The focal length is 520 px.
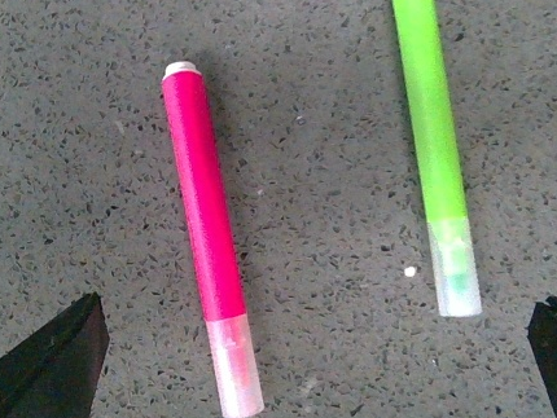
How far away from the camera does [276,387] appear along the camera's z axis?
0.626 feet

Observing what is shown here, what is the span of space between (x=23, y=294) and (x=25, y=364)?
5.03 inches

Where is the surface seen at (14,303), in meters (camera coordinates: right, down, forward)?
(-0.099, 0.036, 0.192)

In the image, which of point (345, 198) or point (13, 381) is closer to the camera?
point (13, 381)

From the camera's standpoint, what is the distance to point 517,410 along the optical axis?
0.192 metres

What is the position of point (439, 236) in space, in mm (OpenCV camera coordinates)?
(58, 10, 187)

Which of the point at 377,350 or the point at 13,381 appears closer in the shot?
the point at 13,381

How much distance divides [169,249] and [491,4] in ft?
0.526

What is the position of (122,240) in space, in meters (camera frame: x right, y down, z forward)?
(-0.059, 0.012, 0.195)

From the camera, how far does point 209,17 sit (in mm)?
203

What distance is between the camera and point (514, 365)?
193 mm

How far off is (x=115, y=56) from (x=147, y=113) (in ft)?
0.088

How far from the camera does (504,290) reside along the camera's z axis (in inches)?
7.69

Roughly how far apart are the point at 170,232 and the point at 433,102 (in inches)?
4.29

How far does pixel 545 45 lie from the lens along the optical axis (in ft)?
0.671

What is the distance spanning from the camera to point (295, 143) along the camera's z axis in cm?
19.9

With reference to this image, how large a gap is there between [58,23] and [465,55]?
0.533 ft

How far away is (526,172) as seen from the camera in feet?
0.655

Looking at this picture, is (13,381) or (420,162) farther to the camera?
(420,162)

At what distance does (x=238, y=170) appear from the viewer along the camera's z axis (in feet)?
0.649
